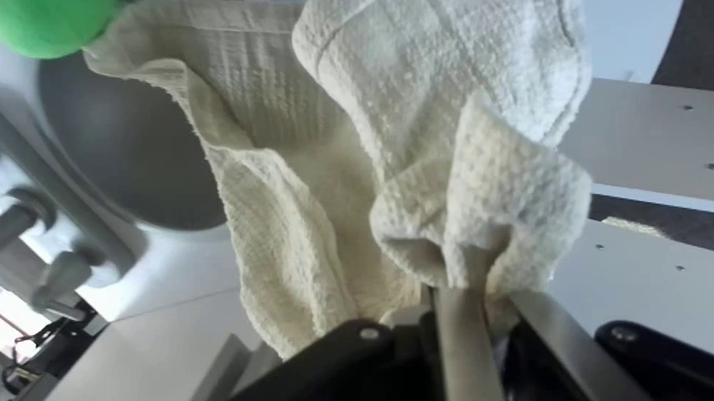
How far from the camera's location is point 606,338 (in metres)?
0.121

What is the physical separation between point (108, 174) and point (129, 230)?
0.053m

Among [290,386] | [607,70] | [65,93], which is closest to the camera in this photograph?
[290,386]

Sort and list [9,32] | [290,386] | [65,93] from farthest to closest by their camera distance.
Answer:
[65,93] → [9,32] → [290,386]

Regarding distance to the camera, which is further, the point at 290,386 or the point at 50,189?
the point at 50,189

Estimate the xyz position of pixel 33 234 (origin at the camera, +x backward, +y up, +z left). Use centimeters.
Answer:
(-39.3, -2.6, 23.8)

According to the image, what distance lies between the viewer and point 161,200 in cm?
35.3

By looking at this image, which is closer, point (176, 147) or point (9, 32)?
point (9, 32)

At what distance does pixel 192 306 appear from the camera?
1.356 ft

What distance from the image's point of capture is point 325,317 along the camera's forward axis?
0.177 meters

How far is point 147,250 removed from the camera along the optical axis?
1.296 ft

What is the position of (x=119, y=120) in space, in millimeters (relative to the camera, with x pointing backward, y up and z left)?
(-329, 49, 145)

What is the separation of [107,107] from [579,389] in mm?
315

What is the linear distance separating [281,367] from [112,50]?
20.5cm

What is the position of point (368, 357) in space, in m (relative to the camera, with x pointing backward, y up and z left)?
(-0.109, -0.033, -0.002)

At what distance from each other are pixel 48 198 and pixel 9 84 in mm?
76

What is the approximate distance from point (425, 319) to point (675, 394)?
5.4cm

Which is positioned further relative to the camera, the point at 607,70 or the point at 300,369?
the point at 607,70

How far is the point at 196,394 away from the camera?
270mm

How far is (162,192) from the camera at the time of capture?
1.149 ft

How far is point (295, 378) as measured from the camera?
0.100 meters

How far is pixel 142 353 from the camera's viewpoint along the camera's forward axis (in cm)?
41.0

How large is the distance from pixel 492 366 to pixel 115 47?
23.0 centimetres
